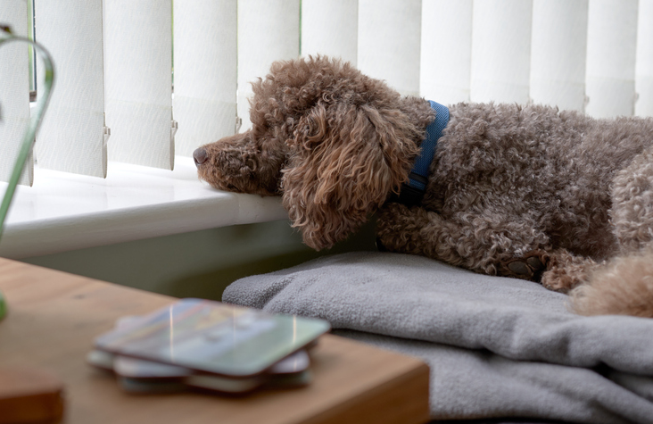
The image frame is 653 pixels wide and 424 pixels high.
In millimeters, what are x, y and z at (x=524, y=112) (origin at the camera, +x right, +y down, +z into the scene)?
(296, -148, 1251)

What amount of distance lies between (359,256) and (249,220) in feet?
0.55

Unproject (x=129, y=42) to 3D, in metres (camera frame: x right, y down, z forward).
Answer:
(-0.28, -0.24, 1.20)

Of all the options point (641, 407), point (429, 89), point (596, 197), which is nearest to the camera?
point (641, 407)

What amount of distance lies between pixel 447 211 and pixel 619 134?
0.28 m

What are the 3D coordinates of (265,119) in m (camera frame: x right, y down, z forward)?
(-0.09, -0.13, 1.20)

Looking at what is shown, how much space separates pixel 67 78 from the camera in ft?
3.79

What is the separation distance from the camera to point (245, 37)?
51.4 inches

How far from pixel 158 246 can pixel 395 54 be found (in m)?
0.53

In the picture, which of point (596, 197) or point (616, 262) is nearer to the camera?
point (616, 262)

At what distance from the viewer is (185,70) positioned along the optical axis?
1.26 m

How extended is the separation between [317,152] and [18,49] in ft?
1.34

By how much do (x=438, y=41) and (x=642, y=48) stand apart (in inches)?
21.3

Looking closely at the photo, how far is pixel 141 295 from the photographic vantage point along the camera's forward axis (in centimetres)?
73

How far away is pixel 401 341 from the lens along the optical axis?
3.22 feet

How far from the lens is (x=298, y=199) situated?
45.2 inches

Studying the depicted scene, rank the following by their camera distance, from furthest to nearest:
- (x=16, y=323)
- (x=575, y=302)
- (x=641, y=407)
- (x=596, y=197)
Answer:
(x=596, y=197) → (x=575, y=302) → (x=641, y=407) → (x=16, y=323)

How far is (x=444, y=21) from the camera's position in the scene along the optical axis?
4.95ft

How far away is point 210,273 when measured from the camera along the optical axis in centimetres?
125

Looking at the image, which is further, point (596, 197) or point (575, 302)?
point (596, 197)

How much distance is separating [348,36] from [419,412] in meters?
0.90

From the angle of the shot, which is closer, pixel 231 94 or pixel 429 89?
pixel 231 94

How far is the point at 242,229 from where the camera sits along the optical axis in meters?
1.28
